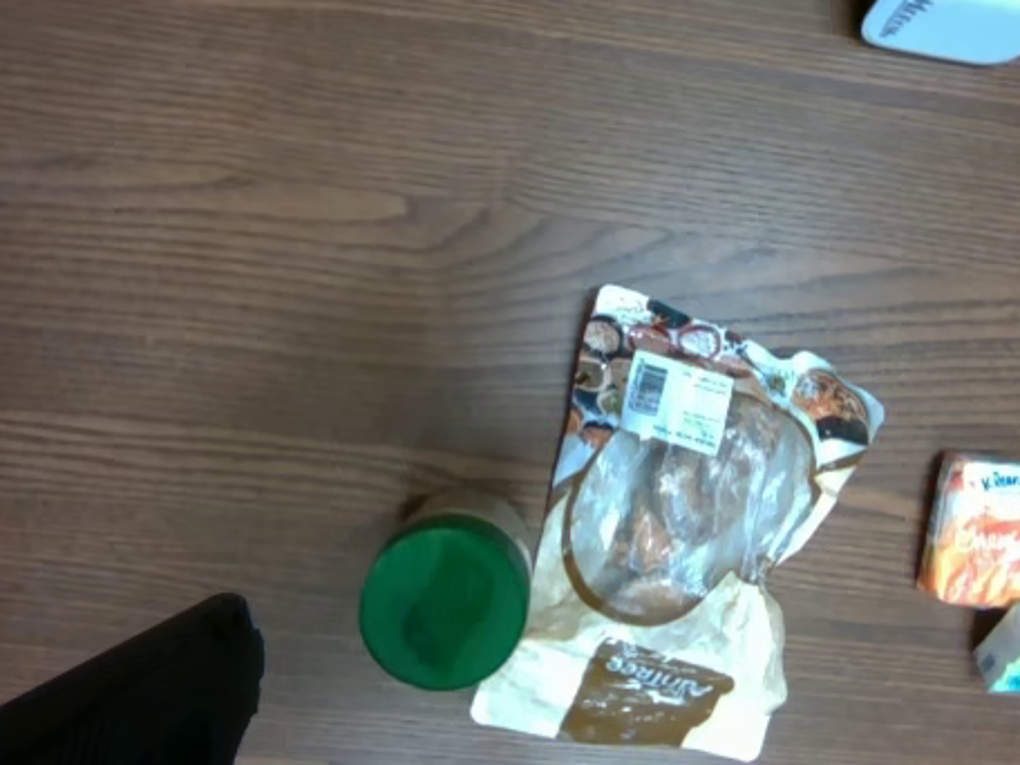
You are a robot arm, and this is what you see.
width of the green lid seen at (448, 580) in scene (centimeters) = 6.2
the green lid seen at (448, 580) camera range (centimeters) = 28.2
